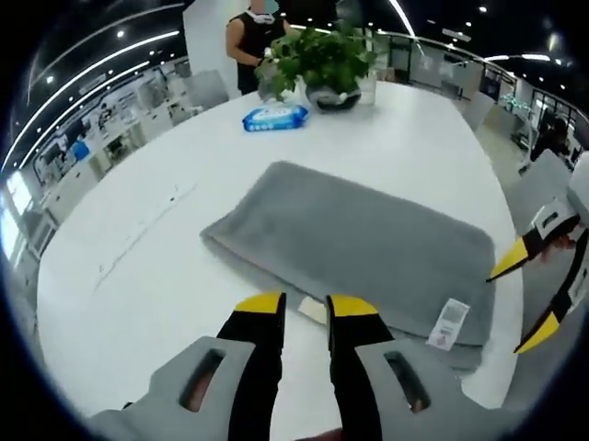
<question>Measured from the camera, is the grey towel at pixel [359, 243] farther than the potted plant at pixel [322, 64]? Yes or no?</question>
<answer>No</answer>
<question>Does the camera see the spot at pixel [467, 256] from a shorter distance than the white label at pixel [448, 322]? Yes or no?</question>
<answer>No</answer>
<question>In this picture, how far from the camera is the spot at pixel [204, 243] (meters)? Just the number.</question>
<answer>0.23</answer>
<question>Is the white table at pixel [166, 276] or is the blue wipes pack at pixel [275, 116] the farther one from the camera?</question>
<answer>blue wipes pack</answer>
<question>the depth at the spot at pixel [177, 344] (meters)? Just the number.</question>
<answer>0.13</answer>
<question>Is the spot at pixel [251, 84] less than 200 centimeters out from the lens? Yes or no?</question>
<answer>Yes</answer>
